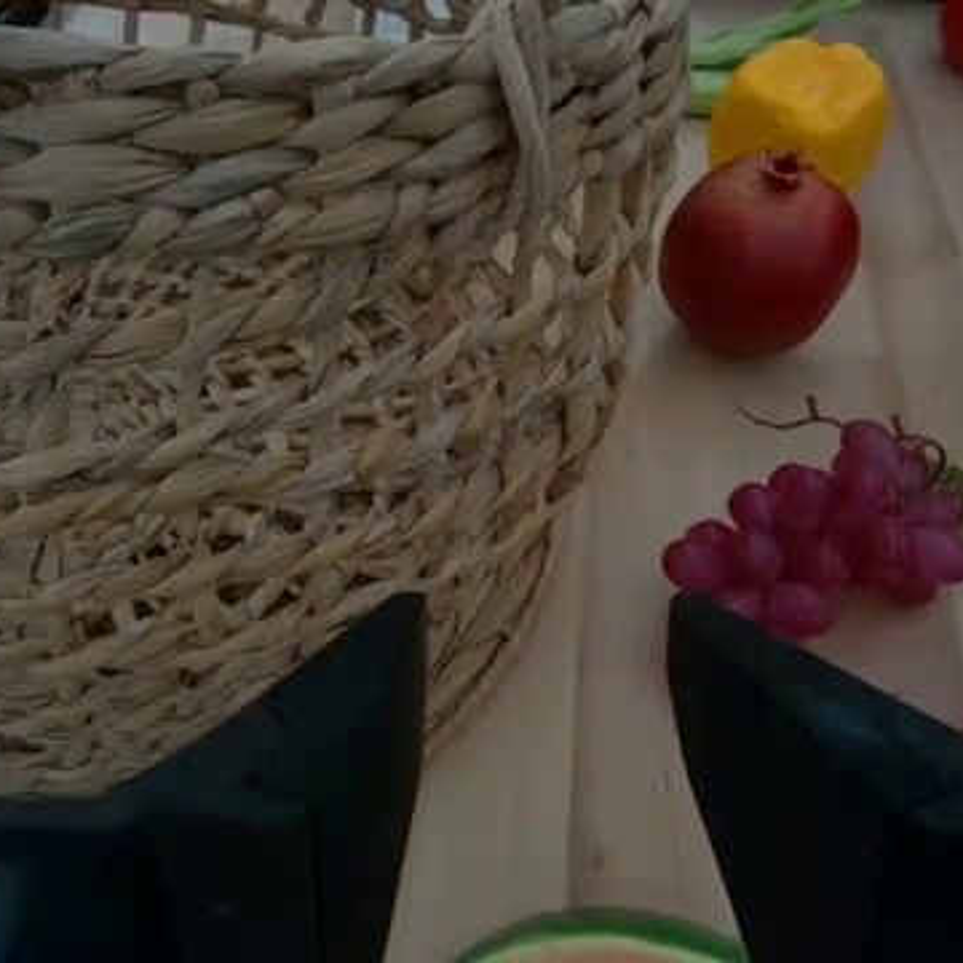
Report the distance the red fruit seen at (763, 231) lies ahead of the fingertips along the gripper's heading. 0.262 m
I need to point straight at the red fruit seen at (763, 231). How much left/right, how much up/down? 0.101 m right / 0.035 m up
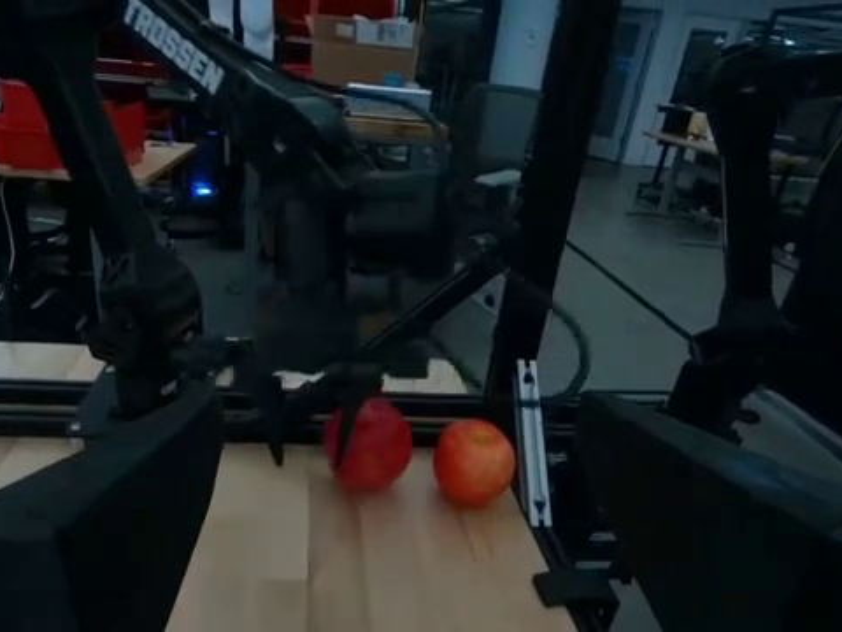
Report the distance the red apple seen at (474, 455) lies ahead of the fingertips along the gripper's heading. 0.332 m
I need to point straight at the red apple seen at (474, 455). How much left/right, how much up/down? 0.089 m right / 0.226 m down
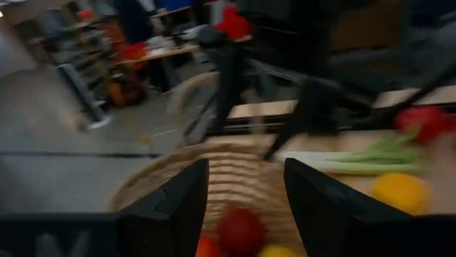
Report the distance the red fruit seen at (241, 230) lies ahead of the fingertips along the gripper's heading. 0.174 m
